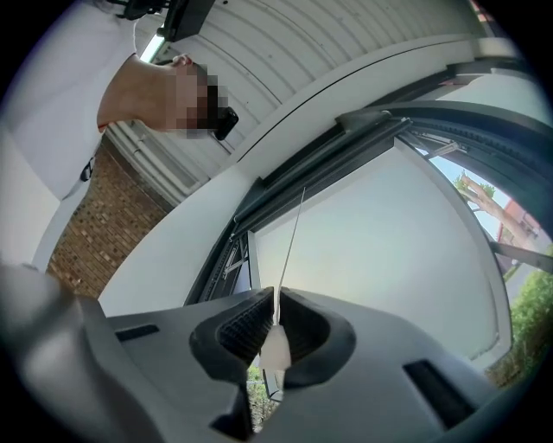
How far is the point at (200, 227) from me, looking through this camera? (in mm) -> 561 mm
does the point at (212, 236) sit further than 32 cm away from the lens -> Yes
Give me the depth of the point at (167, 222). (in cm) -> 44.0 cm
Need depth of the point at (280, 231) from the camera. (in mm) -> 601 mm
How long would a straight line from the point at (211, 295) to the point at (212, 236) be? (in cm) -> 29.3 cm
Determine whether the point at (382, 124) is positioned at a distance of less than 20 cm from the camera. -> No
